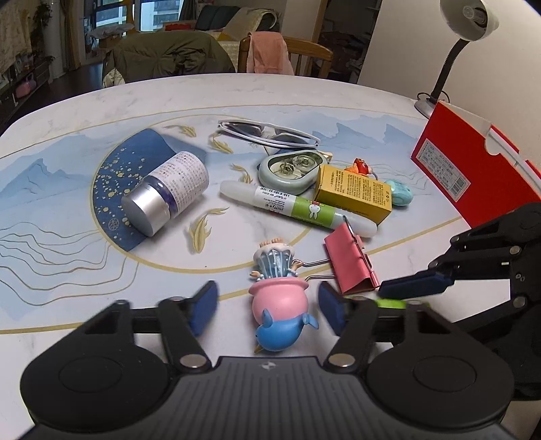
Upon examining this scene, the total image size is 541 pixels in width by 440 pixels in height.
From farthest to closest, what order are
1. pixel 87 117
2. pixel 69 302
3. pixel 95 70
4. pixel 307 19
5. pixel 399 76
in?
pixel 95 70 → pixel 307 19 → pixel 399 76 → pixel 87 117 → pixel 69 302

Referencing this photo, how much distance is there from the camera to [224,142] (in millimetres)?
294

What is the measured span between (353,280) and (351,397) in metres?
0.14

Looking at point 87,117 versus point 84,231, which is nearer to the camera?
point 84,231

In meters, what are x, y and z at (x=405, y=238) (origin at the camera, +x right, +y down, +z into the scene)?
(0.143, 0.014, 0.235)

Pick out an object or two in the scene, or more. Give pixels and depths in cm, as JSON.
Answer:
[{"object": "figurine", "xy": [277, 298], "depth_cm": 13.5}]

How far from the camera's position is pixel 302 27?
5.373 ft

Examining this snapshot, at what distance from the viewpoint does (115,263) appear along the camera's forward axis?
170 mm

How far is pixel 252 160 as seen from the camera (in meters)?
0.28

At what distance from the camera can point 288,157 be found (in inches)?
10.62

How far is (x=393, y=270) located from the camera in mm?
206

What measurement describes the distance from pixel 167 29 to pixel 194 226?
3.69m

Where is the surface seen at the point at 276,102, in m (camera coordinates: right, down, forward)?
(0.015, -0.213, 0.402)

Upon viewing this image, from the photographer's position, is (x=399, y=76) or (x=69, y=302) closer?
(x=69, y=302)

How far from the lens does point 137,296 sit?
158 mm

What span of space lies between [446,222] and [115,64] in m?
1.24

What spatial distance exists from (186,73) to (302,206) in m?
1.07

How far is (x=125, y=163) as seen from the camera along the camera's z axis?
9.64 inches
